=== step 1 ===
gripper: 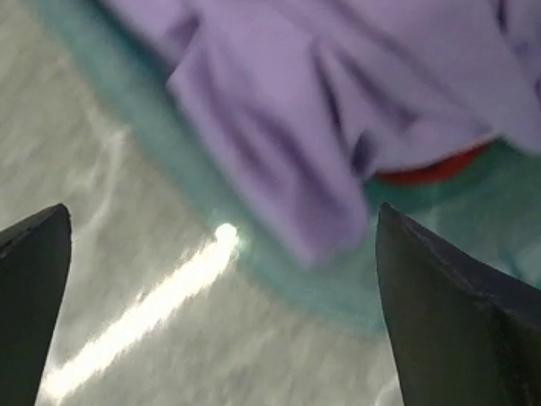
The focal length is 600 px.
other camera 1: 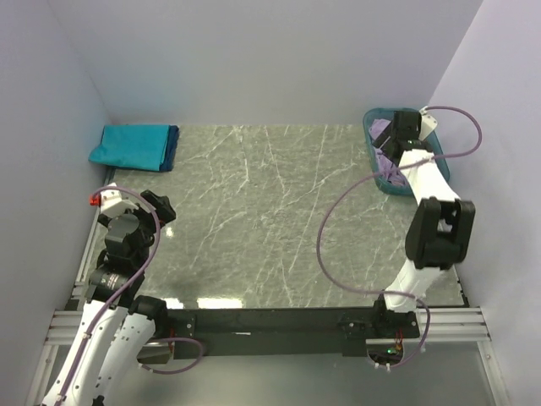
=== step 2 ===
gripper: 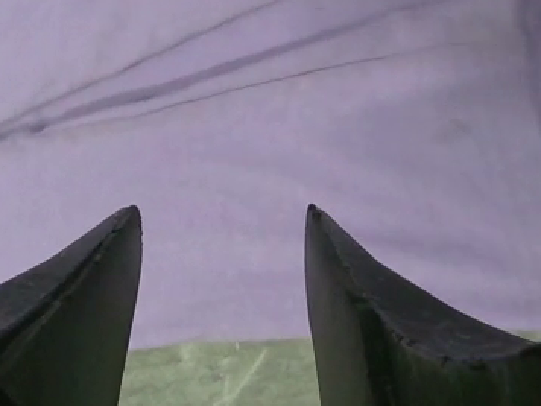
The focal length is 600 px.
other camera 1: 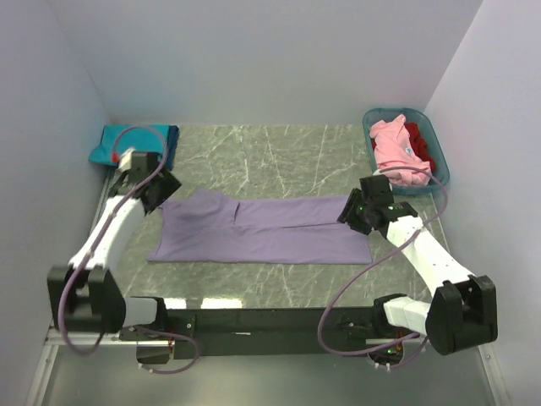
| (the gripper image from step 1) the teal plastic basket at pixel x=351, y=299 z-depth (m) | 0.229 |
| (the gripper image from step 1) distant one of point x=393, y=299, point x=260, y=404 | point x=260, y=404 |
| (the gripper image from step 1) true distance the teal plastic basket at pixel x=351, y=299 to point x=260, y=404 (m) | 0.120 |
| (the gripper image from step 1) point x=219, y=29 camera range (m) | 0.228 |
